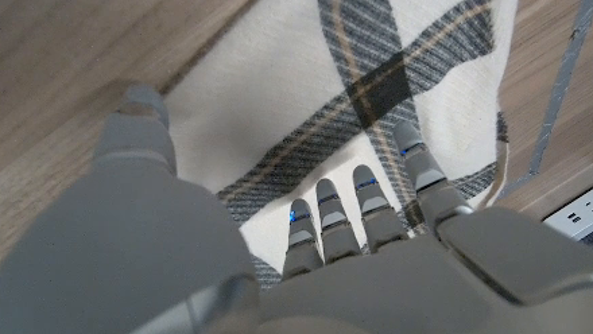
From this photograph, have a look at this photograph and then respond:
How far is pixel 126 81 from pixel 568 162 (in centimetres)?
51.4

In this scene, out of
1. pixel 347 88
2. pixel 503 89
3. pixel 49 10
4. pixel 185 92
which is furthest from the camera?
pixel 503 89

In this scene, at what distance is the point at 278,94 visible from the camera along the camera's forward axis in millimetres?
160

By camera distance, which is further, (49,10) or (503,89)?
(503,89)

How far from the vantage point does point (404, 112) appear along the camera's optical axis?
0.191 meters

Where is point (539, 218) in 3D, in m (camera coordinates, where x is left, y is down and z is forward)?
(-0.430, 0.085, 0.508)

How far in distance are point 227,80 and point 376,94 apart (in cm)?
8.6

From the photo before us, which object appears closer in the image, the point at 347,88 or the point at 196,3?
the point at 196,3

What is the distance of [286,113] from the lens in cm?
16.7

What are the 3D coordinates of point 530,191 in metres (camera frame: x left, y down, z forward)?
(-0.332, 0.033, 0.411)

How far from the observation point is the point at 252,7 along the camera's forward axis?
5.44 inches

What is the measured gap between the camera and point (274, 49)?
0.486ft

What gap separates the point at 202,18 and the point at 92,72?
5.1cm

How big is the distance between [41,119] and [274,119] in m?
0.103

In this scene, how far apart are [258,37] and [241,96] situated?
2.6 cm

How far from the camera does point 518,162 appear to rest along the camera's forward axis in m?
0.337

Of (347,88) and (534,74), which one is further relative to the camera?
(534,74)

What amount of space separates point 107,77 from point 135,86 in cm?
1.1

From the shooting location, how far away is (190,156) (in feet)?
0.510

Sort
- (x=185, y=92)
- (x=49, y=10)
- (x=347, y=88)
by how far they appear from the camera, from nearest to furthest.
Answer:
(x=49, y=10) → (x=185, y=92) → (x=347, y=88)

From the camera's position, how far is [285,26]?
0.474 feet

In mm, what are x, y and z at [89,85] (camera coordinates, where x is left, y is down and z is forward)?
(89, -32, 136)

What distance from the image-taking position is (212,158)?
0.160m
